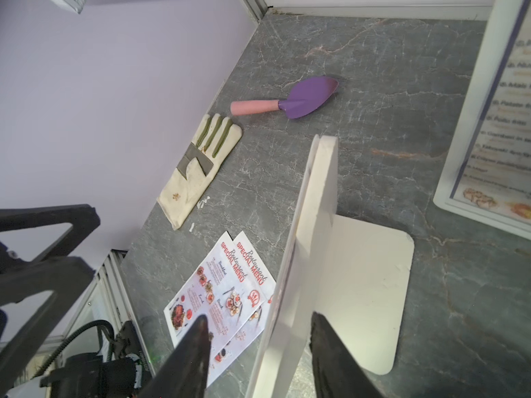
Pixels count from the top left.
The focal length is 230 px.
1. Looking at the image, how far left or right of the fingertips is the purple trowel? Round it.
right by 0.08 m
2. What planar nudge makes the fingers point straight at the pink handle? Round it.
left by 0.00 m, then up by 0.04 m
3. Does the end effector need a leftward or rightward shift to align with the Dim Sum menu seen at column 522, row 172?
right
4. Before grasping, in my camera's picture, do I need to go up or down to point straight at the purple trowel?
up
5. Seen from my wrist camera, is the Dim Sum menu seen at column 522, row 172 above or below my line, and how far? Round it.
up by 0.03 m
